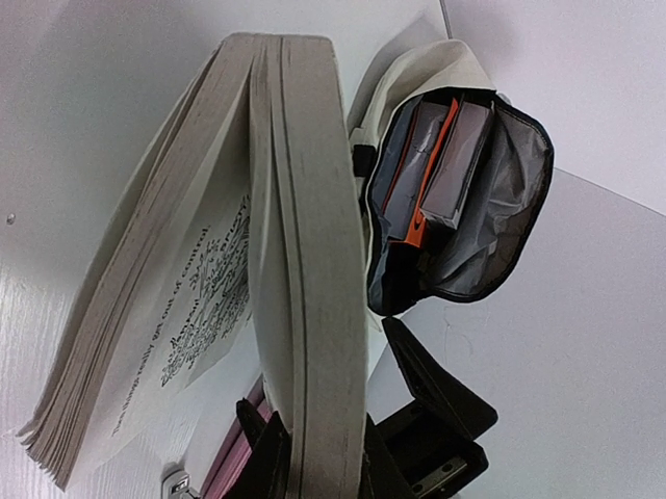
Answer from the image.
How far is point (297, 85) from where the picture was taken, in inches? 2.6 in
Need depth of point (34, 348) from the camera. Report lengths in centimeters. 12.5 cm
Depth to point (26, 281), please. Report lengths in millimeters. 115 mm
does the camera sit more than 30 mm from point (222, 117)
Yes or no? Yes
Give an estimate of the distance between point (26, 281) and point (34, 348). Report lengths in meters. 0.037 m
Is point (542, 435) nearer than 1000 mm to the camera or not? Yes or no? Yes
